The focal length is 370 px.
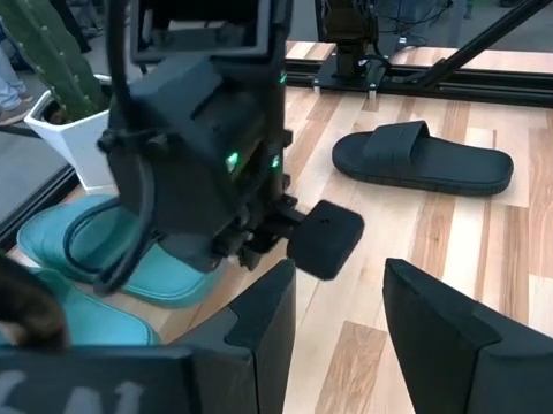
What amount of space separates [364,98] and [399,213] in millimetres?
286

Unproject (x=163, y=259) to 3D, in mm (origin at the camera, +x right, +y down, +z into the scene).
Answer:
(-120, 56, 410)

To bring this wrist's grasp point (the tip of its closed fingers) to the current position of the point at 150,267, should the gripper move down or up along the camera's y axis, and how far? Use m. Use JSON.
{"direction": "down", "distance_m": 0.044}

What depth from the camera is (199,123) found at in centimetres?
17.2

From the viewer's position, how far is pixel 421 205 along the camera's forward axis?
1.579ft

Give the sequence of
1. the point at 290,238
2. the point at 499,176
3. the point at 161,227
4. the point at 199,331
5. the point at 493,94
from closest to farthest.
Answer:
the point at 199,331 < the point at 161,227 < the point at 290,238 < the point at 499,176 < the point at 493,94

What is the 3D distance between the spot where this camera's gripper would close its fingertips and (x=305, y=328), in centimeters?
31.1

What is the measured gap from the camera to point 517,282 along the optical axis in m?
0.383

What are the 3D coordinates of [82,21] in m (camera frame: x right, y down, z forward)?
(-1.666, -1.605, 3.356)

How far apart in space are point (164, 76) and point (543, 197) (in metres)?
0.487

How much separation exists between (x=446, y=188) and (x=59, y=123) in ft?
1.768

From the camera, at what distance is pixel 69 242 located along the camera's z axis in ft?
1.386

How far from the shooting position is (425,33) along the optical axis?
218.5cm

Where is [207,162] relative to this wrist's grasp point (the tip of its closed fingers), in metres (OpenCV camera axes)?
(-0.049, -0.040, 0.061)

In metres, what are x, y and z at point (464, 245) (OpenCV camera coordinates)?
(0.225, 0.046, 0.428)

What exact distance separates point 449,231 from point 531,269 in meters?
0.097

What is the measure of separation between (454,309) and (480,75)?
2.272 ft

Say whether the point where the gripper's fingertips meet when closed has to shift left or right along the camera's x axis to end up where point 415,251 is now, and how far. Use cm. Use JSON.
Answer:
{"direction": "right", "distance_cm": 14.8}

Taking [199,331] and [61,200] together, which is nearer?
[199,331]

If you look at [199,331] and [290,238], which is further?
[290,238]

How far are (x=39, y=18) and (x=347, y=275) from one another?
47.4 cm

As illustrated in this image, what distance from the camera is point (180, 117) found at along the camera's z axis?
16.5 centimetres

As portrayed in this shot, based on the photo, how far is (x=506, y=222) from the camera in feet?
1.439

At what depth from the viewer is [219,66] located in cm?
19.1

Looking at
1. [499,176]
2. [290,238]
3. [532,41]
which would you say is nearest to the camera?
[290,238]

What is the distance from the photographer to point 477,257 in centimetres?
41.5
